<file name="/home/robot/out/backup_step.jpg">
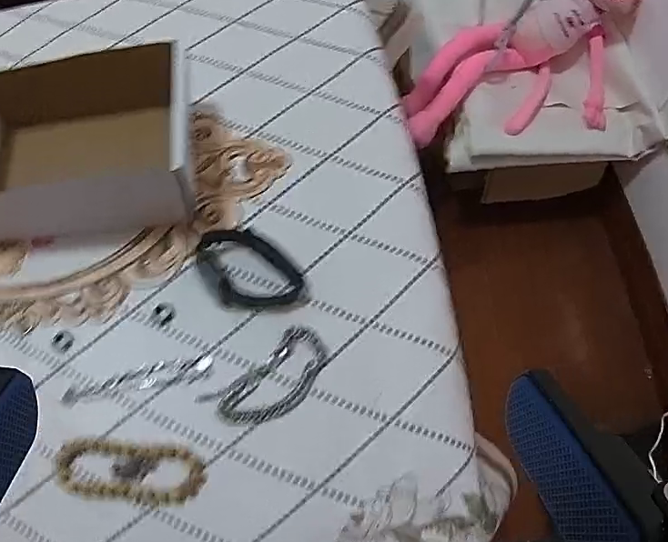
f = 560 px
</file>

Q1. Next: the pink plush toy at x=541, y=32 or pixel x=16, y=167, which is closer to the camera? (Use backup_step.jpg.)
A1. Pixel x=16, y=167

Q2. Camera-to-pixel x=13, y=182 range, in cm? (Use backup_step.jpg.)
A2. 39 cm

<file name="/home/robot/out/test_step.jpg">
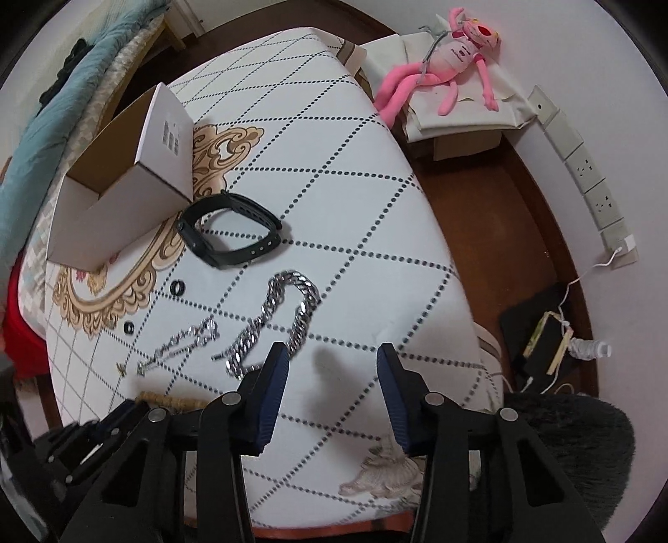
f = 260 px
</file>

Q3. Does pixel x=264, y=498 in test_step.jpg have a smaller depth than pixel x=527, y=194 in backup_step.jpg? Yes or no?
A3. Yes

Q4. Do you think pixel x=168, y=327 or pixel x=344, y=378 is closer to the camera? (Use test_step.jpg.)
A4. Pixel x=344, y=378

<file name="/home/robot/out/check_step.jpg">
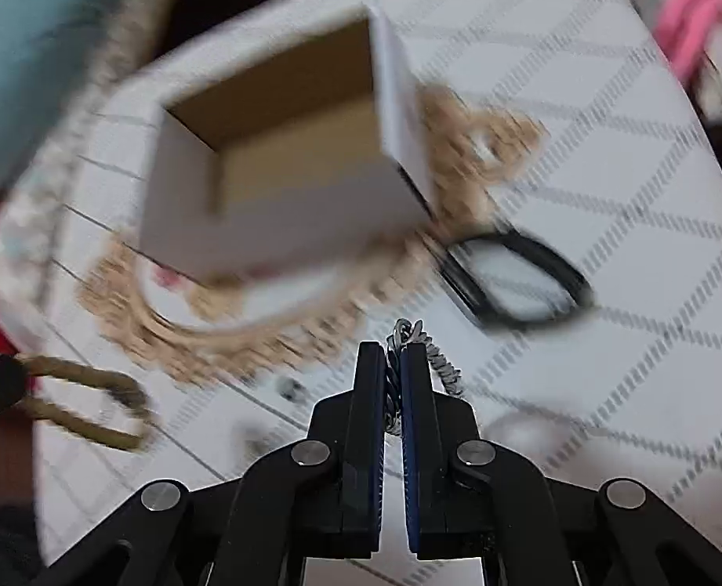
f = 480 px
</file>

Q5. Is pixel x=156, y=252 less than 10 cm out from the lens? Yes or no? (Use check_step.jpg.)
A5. No

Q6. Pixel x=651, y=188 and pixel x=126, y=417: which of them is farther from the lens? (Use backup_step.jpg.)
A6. Pixel x=651, y=188

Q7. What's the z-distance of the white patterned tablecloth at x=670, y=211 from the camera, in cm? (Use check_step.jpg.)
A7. 21 cm

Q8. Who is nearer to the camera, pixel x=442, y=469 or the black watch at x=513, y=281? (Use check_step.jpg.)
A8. Pixel x=442, y=469

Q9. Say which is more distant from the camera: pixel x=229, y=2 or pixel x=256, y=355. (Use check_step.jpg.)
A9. Pixel x=229, y=2

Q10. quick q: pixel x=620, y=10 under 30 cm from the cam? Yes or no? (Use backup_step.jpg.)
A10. No

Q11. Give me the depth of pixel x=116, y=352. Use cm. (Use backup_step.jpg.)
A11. 35 cm

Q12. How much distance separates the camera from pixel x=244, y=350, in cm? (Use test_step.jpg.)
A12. 16 cm

